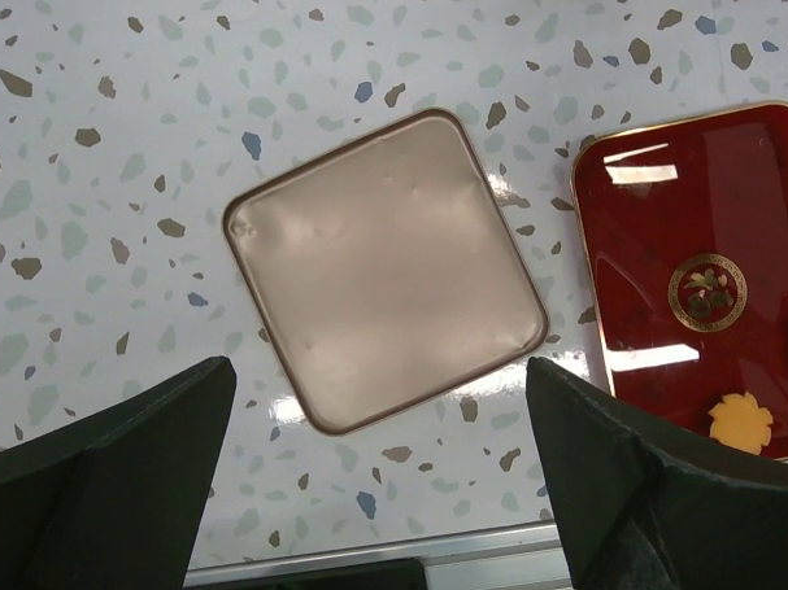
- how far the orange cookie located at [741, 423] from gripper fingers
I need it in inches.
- around 12.3 inches
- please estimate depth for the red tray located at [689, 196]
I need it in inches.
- around 13.9 inches
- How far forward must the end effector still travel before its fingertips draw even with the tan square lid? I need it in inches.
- around 6.7 inches
